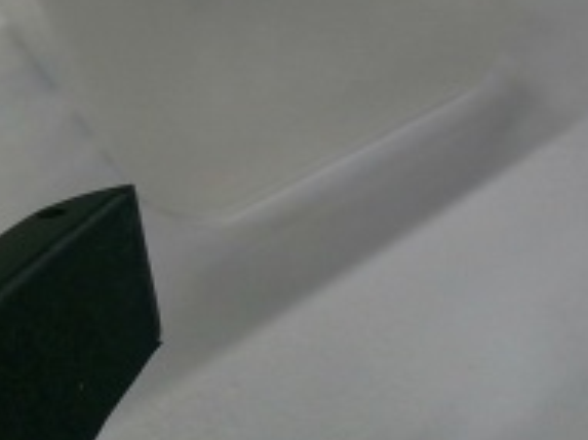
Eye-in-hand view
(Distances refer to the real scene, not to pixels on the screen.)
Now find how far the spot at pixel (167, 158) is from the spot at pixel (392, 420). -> 8.7cm
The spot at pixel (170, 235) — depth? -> 19.9cm
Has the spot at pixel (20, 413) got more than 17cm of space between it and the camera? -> nope
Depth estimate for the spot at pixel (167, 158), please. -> 18.0cm
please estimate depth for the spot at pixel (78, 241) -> 8.3cm
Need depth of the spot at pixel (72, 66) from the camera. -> 16.3cm
